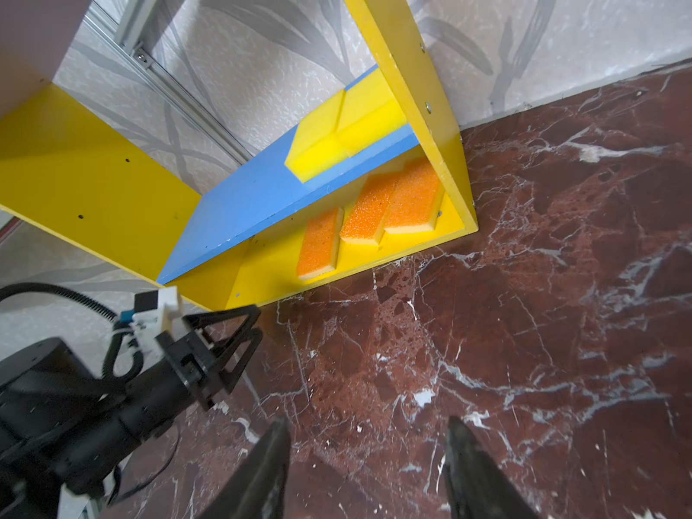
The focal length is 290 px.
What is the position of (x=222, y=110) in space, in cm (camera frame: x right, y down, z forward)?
(-28.2, -32.0, 69.2)

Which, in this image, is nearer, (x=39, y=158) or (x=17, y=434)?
(x=17, y=434)

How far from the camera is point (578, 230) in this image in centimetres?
26.5

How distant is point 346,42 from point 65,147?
1.464 feet

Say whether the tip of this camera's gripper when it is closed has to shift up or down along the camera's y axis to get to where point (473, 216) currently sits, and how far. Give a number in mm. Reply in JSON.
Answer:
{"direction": "up", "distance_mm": 97}

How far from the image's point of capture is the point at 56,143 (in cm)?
45.4

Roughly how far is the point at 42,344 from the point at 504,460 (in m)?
0.39

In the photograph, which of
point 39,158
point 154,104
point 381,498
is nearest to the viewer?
point 381,498

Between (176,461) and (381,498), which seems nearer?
(381,498)

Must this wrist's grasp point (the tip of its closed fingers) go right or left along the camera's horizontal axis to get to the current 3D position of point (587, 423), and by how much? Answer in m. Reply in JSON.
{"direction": "right", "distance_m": 0.167}

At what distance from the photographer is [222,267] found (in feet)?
2.04

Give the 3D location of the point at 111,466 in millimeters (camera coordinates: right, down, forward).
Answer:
(-215, 179, 281)

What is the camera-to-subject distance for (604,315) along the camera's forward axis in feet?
0.72

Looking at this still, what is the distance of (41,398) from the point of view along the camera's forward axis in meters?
0.24

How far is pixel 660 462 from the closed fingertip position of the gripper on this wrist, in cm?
21.3

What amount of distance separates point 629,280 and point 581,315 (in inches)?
1.73

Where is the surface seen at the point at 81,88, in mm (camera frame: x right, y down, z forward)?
(-492, -300, 579)

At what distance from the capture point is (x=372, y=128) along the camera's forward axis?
273 millimetres

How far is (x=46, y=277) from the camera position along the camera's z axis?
1.792 feet

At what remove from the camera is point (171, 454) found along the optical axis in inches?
19.22

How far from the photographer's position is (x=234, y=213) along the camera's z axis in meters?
0.45

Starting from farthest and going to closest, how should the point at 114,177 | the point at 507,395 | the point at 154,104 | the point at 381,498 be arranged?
the point at 154,104, the point at 114,177, the point at 381,498, the point at 507,395

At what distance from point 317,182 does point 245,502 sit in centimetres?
28.9

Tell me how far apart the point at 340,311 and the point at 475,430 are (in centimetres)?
21.8

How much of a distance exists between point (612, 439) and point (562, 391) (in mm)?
37

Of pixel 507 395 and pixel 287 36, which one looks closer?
pixel 507 395

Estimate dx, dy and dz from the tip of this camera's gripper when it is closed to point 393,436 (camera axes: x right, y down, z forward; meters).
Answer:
(0.041, 0.107, 0.182)
